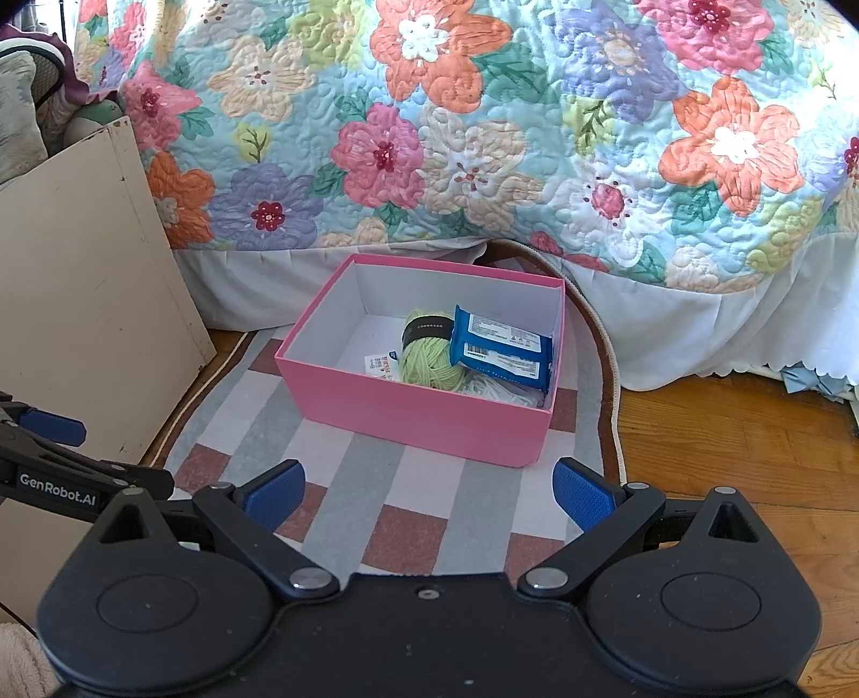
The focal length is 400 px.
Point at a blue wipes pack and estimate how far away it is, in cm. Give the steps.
Position in the image: (501, 349)
Edge pixels: (452, 334), (551, 368)
Apparent span = sqrt((551 - 452)^2 + (368 - 334)^2) = 105 px
Physical span: about 12.2 cm
Distance = focal length * physical span / apparent span = 400 * 12.2 / 105 = 46.5 cm
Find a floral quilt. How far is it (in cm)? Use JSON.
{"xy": [483, 123], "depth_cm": 35.4}
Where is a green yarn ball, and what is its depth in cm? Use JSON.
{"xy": [430, 358], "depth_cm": 43.6}
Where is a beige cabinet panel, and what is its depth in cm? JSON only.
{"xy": [87, 301], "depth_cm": 32.2}
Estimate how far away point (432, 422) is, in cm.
39.1
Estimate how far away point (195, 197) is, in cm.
45.0
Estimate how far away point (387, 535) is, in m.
0.371
